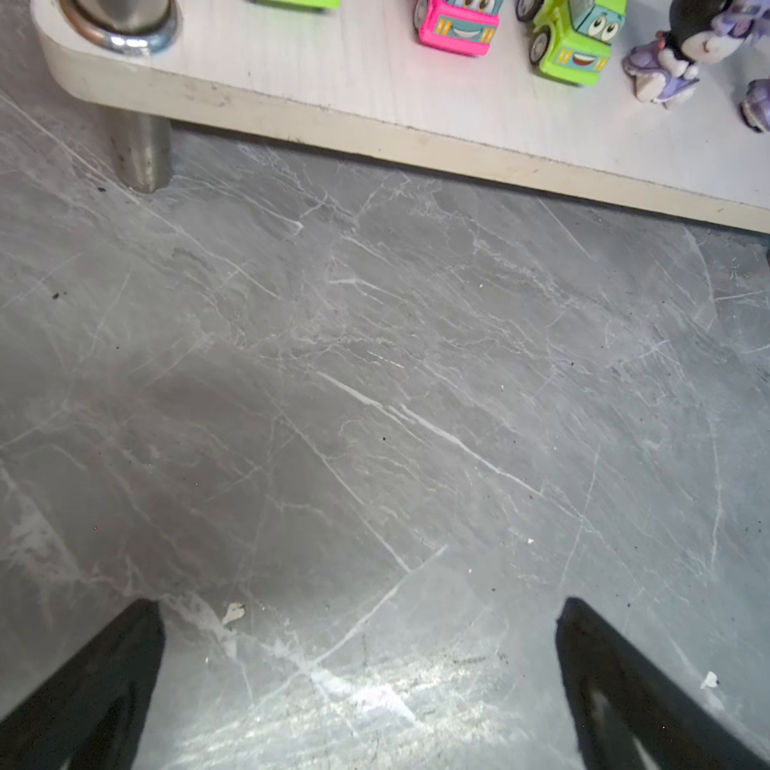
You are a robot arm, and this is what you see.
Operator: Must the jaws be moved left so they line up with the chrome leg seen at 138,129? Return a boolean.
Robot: True
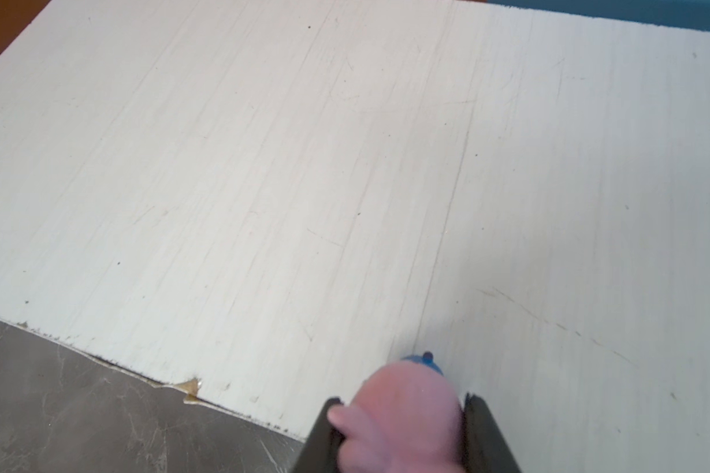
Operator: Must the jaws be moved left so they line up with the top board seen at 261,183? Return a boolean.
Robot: True
